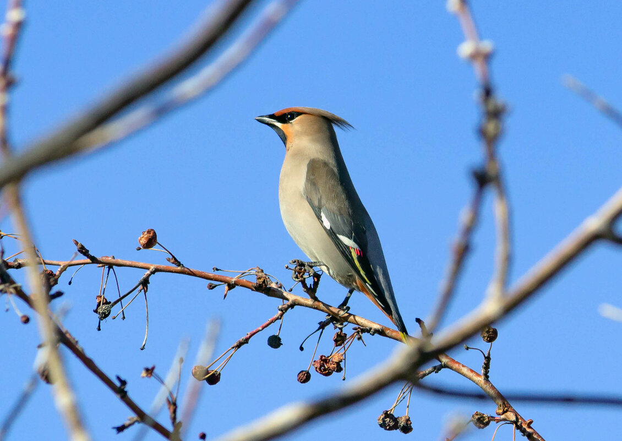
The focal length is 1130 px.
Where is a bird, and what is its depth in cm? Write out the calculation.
Location: (329, 207)
Edges: (285, 109), (404, 342)
Span in pixels = sqrt((404 - 285)^2 + (342 - 109)^2) = 262 px
Actual span ≈ 17.3 cm
Distance from the camera = focal length * actual span / span in pixels = 1130 * 17.3 / 262 = 74.6 cm
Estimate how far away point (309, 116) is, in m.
0.843
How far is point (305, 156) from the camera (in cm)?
79.6
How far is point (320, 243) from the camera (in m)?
0.725
